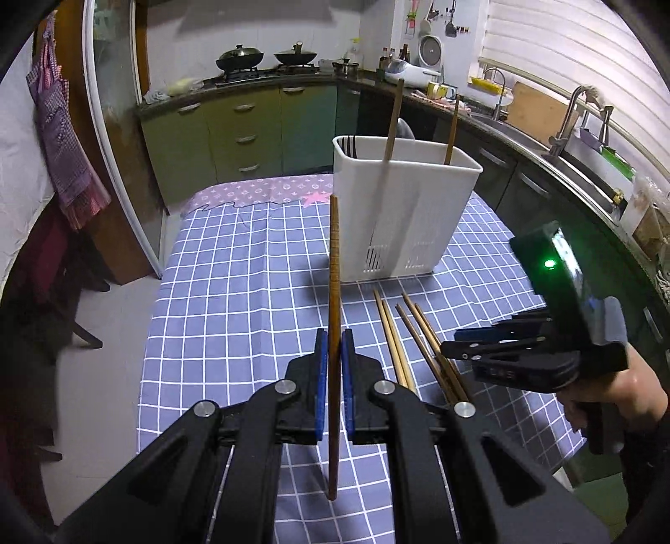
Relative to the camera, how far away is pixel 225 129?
1.327 m

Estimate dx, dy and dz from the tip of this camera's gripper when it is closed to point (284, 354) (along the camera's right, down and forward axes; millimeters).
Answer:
(-48, 46, 117)

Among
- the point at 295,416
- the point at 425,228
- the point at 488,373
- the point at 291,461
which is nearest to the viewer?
the point at 295,416

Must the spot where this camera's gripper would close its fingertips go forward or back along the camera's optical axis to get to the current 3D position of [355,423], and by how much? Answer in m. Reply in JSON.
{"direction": "back", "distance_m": 0.061}

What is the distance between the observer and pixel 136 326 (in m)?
0.993

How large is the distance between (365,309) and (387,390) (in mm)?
211

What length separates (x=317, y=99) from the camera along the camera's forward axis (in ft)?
4.693

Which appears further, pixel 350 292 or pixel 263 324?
pixel 350 292

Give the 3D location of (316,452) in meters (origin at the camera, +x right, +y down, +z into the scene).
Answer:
(-0.014, 0.155, 0.185)

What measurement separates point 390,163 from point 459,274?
0.210 meters

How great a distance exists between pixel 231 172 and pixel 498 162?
157.3 cm

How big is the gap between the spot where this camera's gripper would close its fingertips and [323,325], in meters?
0.143

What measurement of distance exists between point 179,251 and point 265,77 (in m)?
1.527

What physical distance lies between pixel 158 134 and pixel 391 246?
1607 millimetres

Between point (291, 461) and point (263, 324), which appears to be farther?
point (263, 324)

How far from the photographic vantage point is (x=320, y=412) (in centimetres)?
7.4

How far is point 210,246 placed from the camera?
344 millimetres

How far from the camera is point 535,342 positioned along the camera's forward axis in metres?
0.146

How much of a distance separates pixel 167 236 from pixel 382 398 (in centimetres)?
174.6

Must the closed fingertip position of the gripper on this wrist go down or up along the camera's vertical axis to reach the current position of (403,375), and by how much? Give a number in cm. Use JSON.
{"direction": "down", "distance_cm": 6.5}

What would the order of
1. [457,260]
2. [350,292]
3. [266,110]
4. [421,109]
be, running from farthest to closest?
[266,110]
[421,109]
[457,260]
[350,292]

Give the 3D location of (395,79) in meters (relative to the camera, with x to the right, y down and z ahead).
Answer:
(0.378, -1.161, 1.183)

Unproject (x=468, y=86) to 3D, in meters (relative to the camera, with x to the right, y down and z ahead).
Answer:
(0.828, -1.143, 1.096)

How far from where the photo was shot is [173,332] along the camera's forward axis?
0.250m

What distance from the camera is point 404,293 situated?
0.994ft

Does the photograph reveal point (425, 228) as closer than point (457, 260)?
Yes

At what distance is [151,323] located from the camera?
0.831ft
